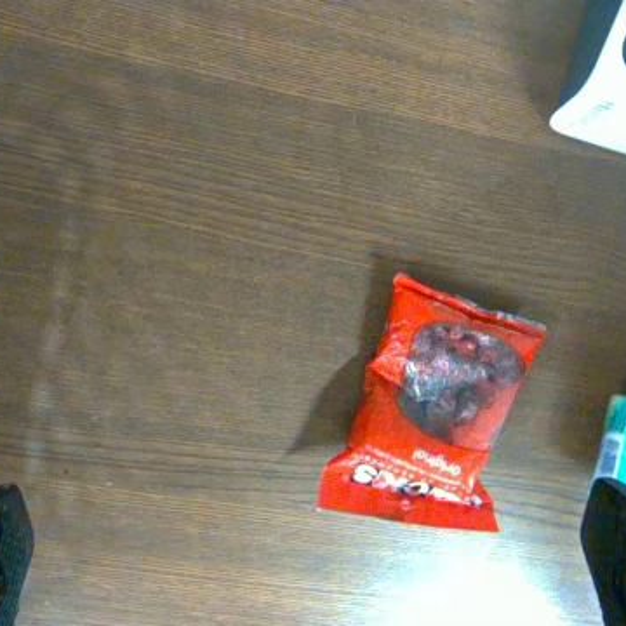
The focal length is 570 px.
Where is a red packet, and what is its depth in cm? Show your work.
Location: (458, 350)
Edge pixels: (405, 522), (459, 299)
Size in the image = √((459 − 405)² + (522 − 299)²) = 229 px
Real size ≈ 15.1 cm
Depth = focal length × real size / size in the image = 570 × 15.1 / 229 = 37.6 cm
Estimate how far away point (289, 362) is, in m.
0.39
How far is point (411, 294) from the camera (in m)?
0.38
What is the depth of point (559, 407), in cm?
41.1
